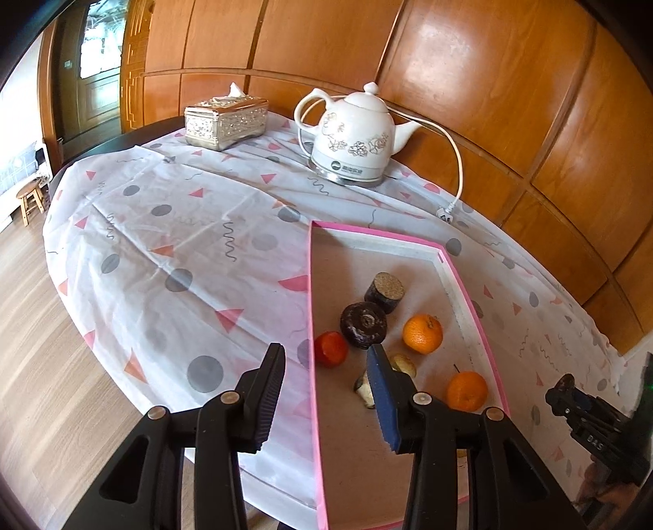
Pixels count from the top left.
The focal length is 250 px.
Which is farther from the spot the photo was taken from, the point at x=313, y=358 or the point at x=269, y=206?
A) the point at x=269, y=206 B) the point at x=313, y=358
A

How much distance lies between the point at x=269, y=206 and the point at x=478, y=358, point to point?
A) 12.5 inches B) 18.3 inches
A

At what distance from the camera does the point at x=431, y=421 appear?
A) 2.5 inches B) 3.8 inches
A

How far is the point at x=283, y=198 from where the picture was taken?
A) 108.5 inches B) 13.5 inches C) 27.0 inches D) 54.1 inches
B

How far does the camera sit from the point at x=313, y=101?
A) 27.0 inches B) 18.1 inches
B

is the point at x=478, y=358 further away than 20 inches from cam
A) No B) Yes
A

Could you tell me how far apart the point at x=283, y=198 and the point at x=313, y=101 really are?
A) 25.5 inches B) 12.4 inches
B

